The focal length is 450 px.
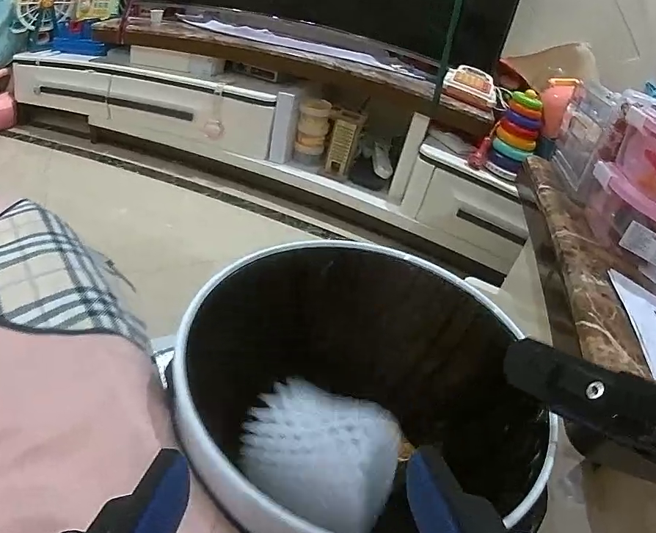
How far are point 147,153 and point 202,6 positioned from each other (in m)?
0.526

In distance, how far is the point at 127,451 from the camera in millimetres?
167

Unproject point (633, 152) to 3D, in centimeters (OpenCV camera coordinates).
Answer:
(42.2, -17.6, 51.2)

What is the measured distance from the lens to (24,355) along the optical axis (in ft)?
0.629

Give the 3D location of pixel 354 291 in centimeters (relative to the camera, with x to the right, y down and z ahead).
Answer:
(1.8, 1.7, 30.2)

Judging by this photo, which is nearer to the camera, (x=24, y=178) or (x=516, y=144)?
(x=516, y=144)

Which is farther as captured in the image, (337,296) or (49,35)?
(49,35)

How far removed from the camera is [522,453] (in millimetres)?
209

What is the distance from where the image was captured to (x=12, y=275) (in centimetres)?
23.1

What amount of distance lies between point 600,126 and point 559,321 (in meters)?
0.379

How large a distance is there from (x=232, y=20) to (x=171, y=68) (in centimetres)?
24.2

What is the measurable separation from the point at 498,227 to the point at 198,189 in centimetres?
84.1

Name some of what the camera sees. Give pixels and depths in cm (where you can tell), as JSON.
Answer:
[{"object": "white pleated paper cup", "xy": [316, 446]}, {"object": "TV cabinet", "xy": [184, 100], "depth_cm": 122.8}, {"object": "marble-topped table", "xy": [580, 269], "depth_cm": 48.3}, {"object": "pink cloth", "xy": [23, 446], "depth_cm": 15.5}, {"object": "white-rimmed trash bin", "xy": [199, 446], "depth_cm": 15.6}]

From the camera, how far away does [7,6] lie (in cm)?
118.9

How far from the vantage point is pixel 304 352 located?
12.28 inches

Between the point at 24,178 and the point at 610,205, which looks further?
the point at 24,178

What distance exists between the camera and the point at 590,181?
62.2 centimetres

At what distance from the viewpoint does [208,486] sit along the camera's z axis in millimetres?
160
